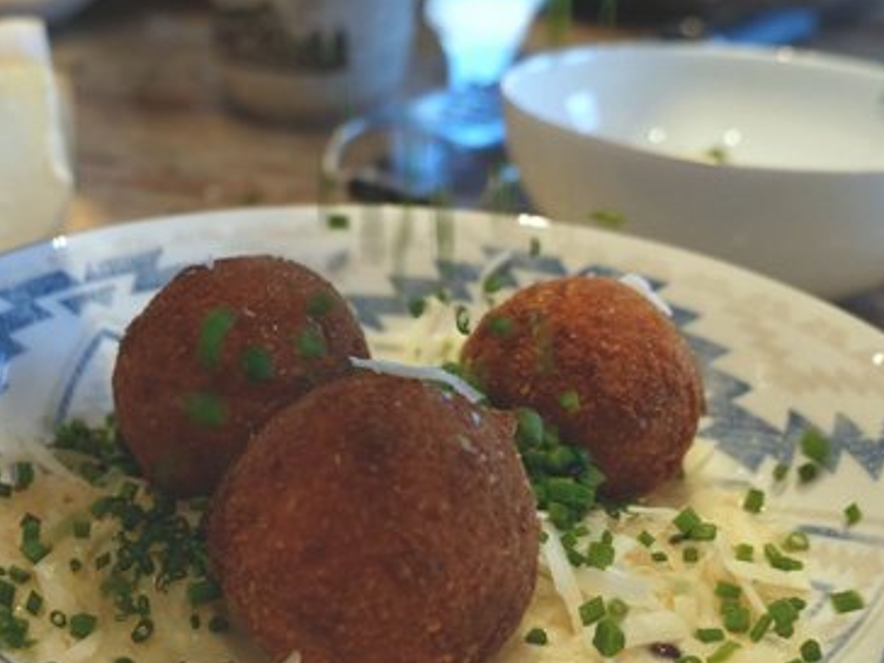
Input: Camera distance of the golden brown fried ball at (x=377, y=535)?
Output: approximately 33.5 cm
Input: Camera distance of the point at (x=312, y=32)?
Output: approximately 66.9 cm
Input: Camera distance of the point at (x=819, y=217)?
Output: approximately 49.7 cm
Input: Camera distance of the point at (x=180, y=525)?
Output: approximately 38.3 cm
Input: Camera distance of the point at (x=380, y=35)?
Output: approximately 68.5 cm
